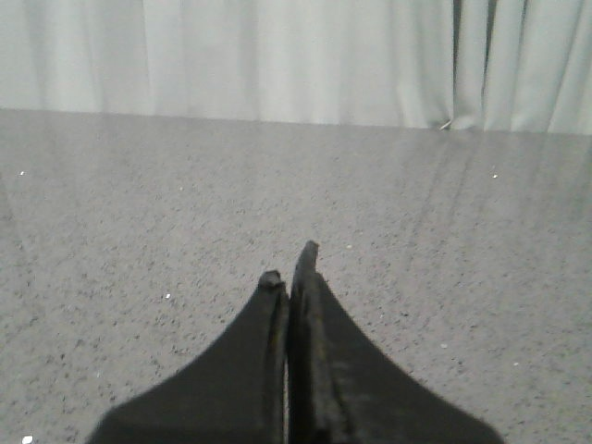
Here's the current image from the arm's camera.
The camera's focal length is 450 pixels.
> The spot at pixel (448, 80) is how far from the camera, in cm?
around 77.5 cm
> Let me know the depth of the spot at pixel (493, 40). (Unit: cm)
around 76.2 cm
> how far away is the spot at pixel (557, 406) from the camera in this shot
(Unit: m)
around 0.259 m
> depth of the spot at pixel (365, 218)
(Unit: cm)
around 46.8 cm
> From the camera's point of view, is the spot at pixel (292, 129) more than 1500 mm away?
no
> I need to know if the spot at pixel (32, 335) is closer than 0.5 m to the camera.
yes
